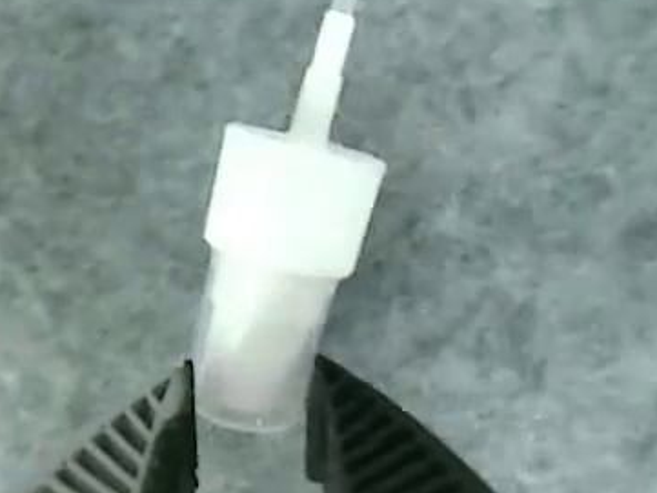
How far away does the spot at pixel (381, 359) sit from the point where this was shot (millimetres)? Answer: ~133 millimetres
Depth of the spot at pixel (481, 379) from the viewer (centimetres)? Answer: ~13.3 centimetres
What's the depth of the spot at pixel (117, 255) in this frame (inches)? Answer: ~5.2 inches
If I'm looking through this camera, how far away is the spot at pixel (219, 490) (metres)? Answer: ~0.132 metres
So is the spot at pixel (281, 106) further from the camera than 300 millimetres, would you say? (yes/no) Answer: No
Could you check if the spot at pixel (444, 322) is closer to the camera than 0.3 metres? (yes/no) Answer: Yes
